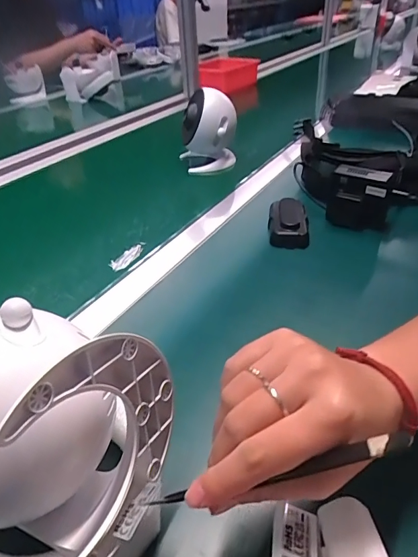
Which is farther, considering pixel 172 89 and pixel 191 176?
pixel 172 89

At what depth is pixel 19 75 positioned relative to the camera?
1273 mm

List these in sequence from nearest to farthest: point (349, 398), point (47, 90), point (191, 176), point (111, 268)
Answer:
point (349, 398)
point (111, 268)
point (191, 176)
point (47, 90)

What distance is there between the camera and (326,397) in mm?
187

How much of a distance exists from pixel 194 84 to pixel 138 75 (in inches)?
21.49

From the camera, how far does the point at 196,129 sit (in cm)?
73.3

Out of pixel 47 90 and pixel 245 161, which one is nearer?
pixel 245 161

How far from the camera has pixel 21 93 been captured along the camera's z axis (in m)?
1.30

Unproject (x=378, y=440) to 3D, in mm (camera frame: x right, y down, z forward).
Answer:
(73, 70, 178)

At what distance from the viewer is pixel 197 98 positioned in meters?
0.75

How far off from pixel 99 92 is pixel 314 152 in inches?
35.98

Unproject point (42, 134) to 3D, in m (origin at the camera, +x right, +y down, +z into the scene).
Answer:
(-0.572, -0.494, 1.411)

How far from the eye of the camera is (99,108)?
4.433 ft

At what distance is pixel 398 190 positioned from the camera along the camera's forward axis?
52.8 centimetres

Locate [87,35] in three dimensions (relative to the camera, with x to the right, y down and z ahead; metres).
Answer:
(-0.437, -0.874, 1.476)

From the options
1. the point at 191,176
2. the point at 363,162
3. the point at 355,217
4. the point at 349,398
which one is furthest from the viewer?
the point at 191,176

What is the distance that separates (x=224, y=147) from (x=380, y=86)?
837mm

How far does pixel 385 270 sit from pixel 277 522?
37.7 cm

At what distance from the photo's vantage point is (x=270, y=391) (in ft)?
0.65

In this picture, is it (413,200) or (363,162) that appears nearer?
(413,200)

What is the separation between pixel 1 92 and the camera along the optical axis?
128.8 centimetres

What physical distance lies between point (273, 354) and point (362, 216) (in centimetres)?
40.2

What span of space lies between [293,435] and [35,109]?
4.743ft
